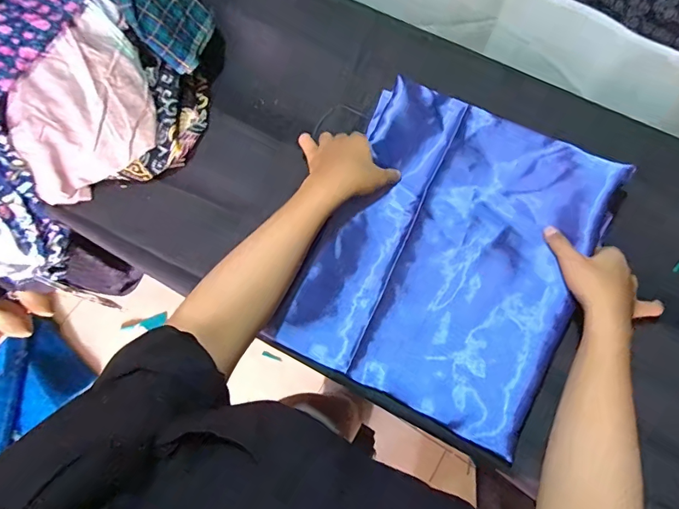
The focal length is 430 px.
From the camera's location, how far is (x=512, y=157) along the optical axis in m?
0.527

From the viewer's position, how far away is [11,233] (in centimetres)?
55.0

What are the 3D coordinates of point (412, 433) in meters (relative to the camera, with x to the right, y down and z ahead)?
(0.218, 0.534, 1.283)

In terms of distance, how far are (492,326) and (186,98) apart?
457 mm

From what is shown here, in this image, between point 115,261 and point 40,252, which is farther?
point 115,261

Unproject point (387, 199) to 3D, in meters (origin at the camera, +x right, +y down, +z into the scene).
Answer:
(0.057, -0.065, 0.512)

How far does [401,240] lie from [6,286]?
61.4 cm

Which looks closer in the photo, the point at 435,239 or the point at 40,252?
the point at 435,239

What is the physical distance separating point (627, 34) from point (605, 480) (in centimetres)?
62.9

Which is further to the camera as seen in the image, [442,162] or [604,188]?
[442,162]

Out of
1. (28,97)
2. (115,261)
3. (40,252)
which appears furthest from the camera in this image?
(115,261)

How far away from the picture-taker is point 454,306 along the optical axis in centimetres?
47.2

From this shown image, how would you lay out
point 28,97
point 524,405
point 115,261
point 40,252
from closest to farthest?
point 524,405, point 28,97, point 40,252, point 115,261

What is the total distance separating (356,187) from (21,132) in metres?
0.378

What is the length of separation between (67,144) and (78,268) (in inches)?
11.69

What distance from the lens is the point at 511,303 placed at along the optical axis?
1.515 feet

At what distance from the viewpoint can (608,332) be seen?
15.53 inches

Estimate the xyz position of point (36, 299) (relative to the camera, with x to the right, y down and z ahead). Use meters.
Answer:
(-0.802, 0.121, 1.174)

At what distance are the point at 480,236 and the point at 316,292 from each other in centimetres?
20.0

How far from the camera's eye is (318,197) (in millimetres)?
449

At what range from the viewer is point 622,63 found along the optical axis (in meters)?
0.660

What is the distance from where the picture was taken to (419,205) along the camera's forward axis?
1.672 feet

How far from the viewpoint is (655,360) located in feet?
1.797
